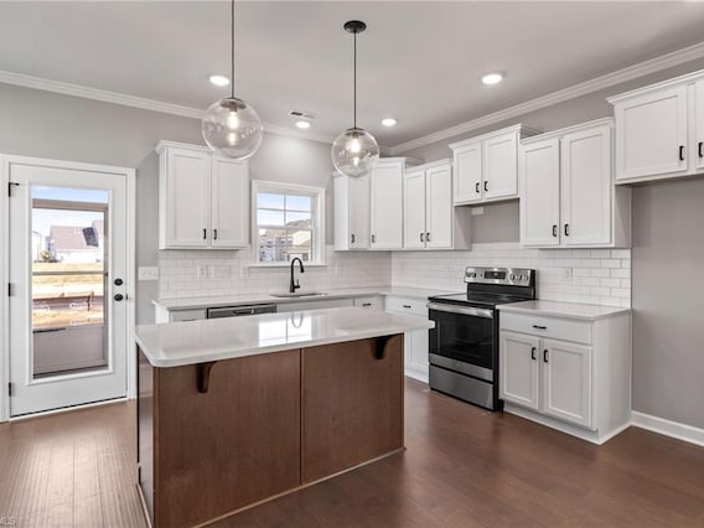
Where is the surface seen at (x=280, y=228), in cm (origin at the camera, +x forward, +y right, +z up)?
(491, -83, 41)

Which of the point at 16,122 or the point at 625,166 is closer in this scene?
the point at 625,166

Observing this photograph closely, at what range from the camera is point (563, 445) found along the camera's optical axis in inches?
116

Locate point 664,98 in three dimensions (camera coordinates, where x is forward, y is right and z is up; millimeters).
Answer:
(2769, 2096, 1107)

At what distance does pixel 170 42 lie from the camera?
2.91 m

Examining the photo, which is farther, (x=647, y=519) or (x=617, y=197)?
(x=617, y=197)

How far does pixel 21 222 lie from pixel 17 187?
0.93ft

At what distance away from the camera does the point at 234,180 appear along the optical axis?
418 cm

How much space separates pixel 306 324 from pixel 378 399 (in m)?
0.70

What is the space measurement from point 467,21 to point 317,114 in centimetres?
203

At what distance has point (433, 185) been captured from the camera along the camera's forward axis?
4.59 metres

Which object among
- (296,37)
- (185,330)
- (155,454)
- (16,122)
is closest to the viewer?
(155,454)

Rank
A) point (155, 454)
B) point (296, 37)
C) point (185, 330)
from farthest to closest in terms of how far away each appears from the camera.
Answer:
point (296, 37) > point (185, 330) > point (155, 454)

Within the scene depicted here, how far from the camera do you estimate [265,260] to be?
188 inches

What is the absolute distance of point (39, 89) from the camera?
140 inches

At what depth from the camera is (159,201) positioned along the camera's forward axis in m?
4.06

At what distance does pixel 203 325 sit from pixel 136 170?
221 centimetres

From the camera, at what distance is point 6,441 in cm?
306

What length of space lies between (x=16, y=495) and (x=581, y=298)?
4129 mm

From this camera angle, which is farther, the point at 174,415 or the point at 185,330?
the point at 185,330

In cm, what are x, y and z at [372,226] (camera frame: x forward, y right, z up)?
(511, 25, 46)

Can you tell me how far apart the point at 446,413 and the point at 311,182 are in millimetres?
2997

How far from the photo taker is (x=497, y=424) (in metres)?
3.31
